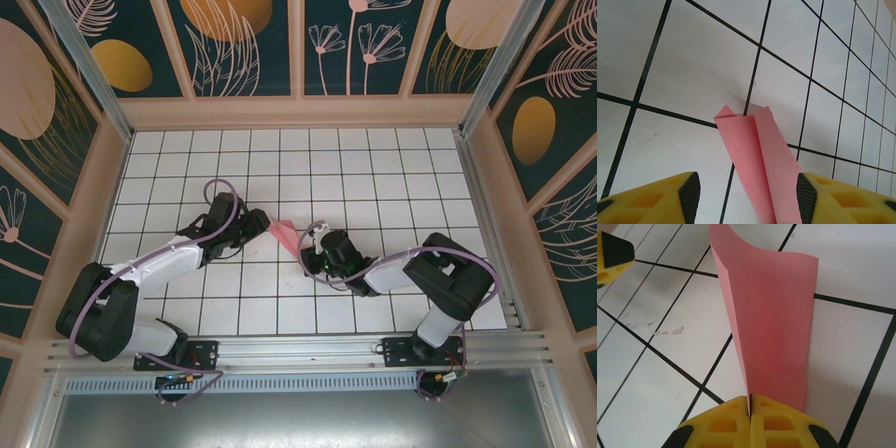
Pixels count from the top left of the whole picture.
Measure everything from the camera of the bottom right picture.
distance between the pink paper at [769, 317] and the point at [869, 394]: 8.0cm
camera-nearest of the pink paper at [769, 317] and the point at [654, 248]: The pink paper at [769, 317]
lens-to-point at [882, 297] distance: 11.3cm
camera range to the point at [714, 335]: 16.4cm
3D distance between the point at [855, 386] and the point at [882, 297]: 5.8cm
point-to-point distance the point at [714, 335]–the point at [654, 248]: 23.2cm
